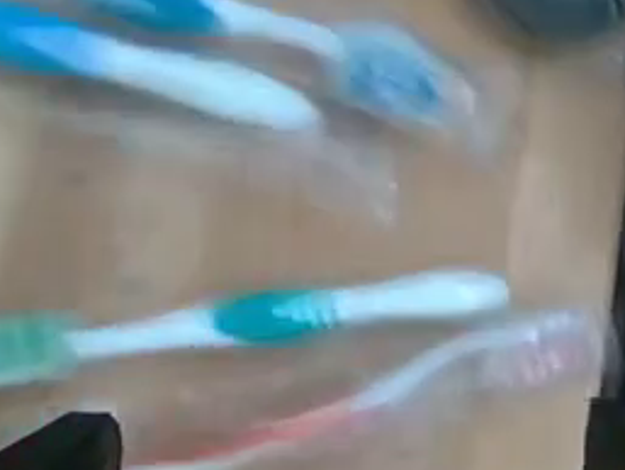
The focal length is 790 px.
In the actual world, the spot at column 378, row 459 is how far from the spot at column 117, row 200? Roughly is fine. Answer: 10 cm.
depth of the spot at column 378, row 459
Roughly is fine. Answer: 22 cm.
What's the range from the camera to the spot at column 310, row 122? Roughly is fine. Answer: 23 cm.
Checking: how far is the spot at column 217, row 120 from my camera right now? Roughly is fine. Answer: 21 cm.
Which one's further back, the spot at column 370, row 66 or the spot at column 117, row 200? Answer: The spot at column 370, row 66.
How far is the spot at column 436, row 441 located from the spot at column 310, row 122? Roughly is fine. Answer: 10 cm.
